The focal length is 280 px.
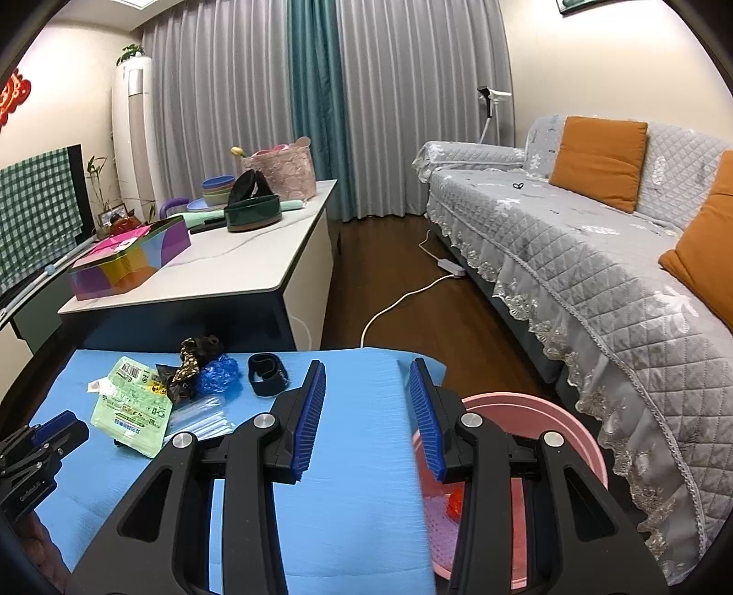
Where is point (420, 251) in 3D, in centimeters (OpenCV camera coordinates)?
(29.5, -26.8, 150.3)

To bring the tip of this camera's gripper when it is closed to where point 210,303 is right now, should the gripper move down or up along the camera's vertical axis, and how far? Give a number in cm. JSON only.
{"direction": "up", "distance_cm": 3.3}

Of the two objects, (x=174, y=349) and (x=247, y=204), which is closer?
(x=174, y=349)

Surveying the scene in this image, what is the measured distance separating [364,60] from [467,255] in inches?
67.86

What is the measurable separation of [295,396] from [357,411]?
22.1cm

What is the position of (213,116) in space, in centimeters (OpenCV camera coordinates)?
(-120.9, -146.4, 163.2)

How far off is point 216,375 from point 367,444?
0.648 ft

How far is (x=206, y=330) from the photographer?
1.187 ft

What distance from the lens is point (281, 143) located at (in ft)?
5.978

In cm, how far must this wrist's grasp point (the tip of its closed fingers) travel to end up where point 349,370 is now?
22.4

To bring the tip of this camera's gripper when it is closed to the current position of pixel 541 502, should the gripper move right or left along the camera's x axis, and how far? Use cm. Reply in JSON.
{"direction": "right", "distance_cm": 4.2}

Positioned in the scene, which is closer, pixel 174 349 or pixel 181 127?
pixel 174 349

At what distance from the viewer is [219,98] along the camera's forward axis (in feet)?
5.126

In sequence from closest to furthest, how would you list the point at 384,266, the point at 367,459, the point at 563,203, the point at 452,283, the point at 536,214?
the point at 367,459, the point at 536,214, the point at 563,203, the point at 452,283, the point at 384,266

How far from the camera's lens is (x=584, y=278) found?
41.9 centimetres

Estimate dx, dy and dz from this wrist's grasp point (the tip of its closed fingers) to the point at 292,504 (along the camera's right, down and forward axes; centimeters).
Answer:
(-6.7, 14.5, 6.6)

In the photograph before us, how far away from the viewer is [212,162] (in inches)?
71.98

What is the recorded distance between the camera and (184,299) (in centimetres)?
33.6

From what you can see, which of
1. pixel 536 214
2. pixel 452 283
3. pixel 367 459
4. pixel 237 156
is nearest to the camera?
pixel 367 459

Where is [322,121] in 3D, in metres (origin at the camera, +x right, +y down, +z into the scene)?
(-0.321, -1.321, 1.758)

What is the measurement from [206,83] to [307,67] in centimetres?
85.0

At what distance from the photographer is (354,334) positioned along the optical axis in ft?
3.010

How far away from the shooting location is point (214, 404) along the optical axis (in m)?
0.290

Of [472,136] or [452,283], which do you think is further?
[472,136]

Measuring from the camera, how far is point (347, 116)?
5.718ft

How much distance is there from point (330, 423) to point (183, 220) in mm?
553

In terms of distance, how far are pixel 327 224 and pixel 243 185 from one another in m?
0.297
